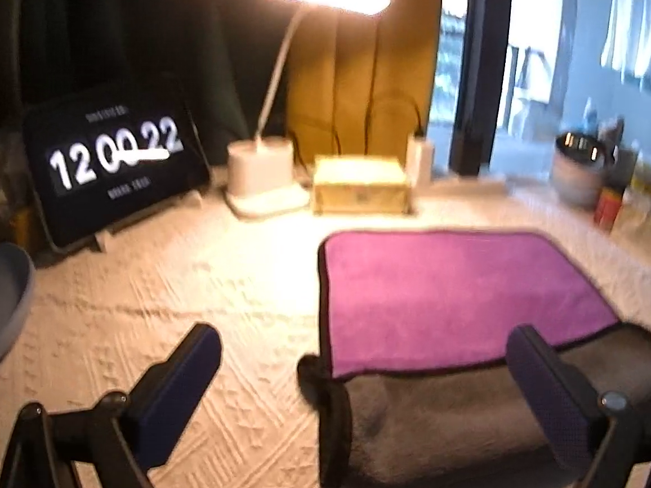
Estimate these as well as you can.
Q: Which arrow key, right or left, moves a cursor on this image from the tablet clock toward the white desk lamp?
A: right
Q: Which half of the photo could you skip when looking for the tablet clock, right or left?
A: right
